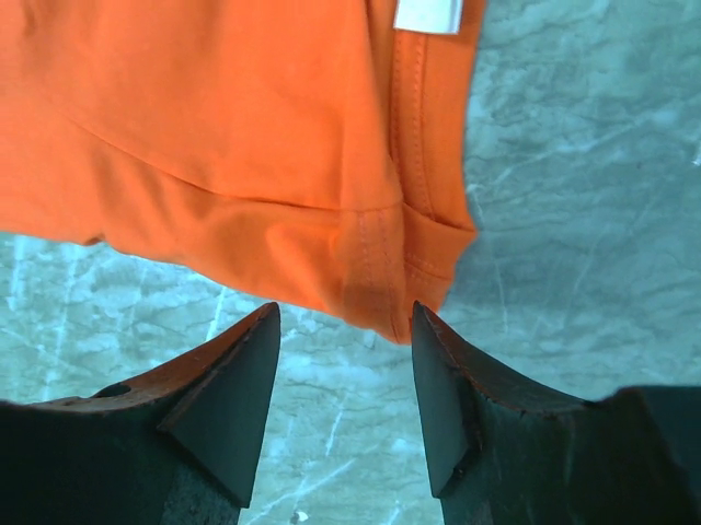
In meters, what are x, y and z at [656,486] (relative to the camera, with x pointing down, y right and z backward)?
(0.016, 0.022, -0.031)

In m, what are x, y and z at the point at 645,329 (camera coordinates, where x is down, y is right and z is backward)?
(0.030, 0.125, -0.185)

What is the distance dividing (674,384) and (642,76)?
134mm

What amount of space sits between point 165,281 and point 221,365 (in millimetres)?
134

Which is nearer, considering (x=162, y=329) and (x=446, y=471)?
(x=446, y=471)

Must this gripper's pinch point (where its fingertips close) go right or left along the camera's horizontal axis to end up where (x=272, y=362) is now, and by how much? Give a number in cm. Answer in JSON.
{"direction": "left", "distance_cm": 2.2}

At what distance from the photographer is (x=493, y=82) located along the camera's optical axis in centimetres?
16.2

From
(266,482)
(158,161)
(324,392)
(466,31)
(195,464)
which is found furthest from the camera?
(266,482)

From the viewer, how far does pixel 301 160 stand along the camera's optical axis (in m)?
0.173

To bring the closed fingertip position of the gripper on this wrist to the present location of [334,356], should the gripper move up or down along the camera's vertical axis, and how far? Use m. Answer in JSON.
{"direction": "down", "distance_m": 0.028}

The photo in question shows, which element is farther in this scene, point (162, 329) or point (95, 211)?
point (162, 329)

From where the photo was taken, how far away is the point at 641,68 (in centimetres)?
15.4

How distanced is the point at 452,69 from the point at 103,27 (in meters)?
0.140

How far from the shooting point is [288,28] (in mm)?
162

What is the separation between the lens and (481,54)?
6.27 inches

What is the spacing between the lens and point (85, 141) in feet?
0.611

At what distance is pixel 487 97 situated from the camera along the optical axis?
0.538 feet

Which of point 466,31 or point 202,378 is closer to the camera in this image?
point 202,378

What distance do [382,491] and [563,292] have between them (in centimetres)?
14.4

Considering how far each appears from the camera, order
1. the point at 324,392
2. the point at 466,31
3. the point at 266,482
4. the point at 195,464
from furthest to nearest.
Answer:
1. the point at 266,482
2. the point at 324,392
3. the point at 466,31
4. the point at 195,464

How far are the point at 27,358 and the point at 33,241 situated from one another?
2.81 inches

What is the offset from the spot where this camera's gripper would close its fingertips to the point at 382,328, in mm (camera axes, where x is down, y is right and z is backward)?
(10, 15, -29)

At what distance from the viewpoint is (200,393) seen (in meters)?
0.077

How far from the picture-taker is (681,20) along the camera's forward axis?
14.8cm

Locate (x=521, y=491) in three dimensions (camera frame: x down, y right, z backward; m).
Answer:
(0.030, 0.021, -0.055)

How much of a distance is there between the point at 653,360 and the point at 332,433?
0.512ft

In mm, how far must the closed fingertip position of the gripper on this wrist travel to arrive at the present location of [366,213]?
37
